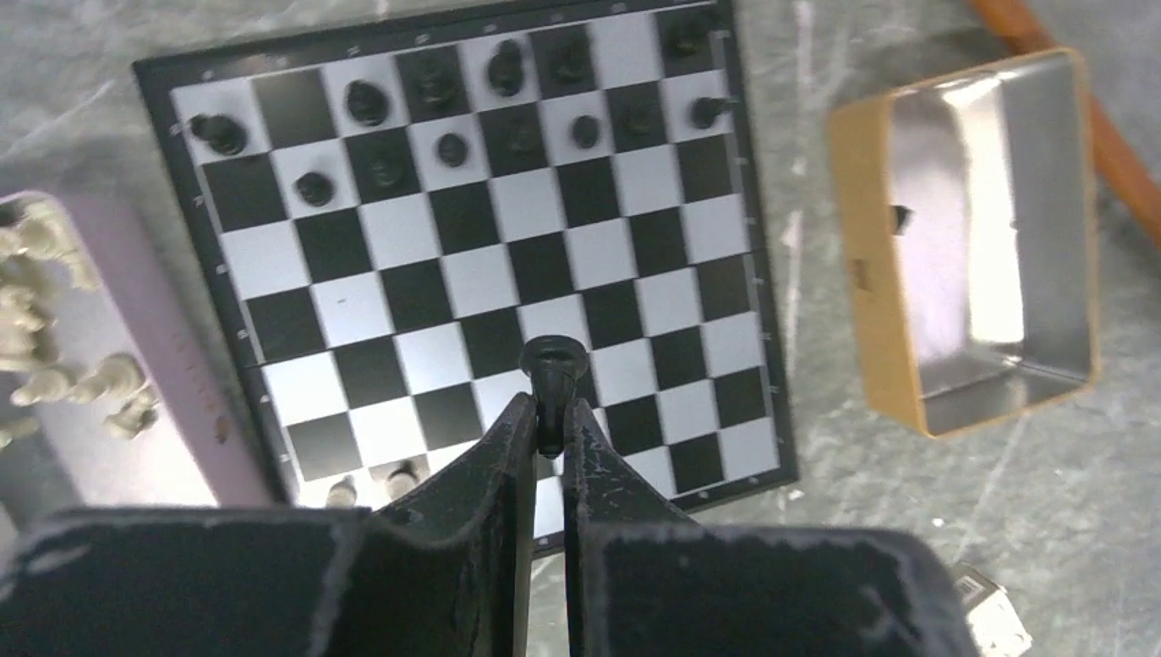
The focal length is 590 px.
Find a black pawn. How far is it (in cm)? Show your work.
Location: (219, 130)
Edges: (197, 115), (243, 150)
Apparent size = sqrt((243 - 197)^2 + (150 - 115)^2) = 58 px
Real size ≈ 2.4 cm
Distance from the camera = focal length * real size / apparent size = 590 * 2.4 / 58 = 24.4 cm
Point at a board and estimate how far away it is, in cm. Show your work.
Location: (408, 247)
Edges: (218, 312), (763, 232)
Apparent size = sqrt((763 - 218)^2 + (312 - 232)^2) = 551 px
Real size ≈ 27.8 cm
Distance from the camera = focal length * real size / apparent size = 590 * 27.8 / 551 = 29.8 cm
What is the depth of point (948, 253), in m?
0.36
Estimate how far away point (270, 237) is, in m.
0.28
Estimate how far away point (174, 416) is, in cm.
25.1
